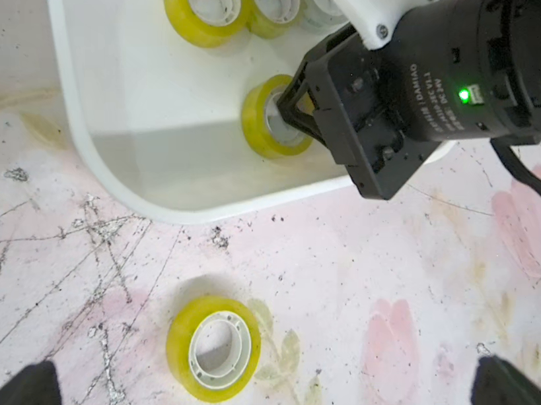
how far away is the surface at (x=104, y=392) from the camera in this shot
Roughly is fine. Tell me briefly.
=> That's 23cm.
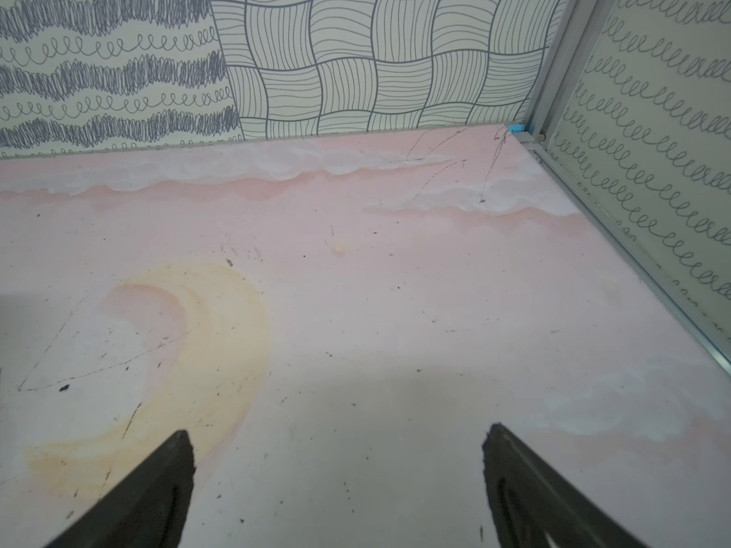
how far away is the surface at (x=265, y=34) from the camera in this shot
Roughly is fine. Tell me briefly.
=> That's 32cm.
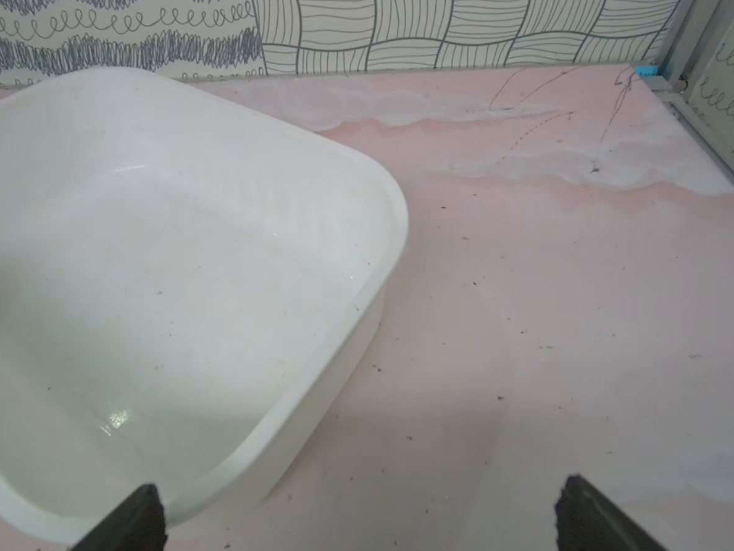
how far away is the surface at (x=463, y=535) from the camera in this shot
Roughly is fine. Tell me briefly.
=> That's 16cm.
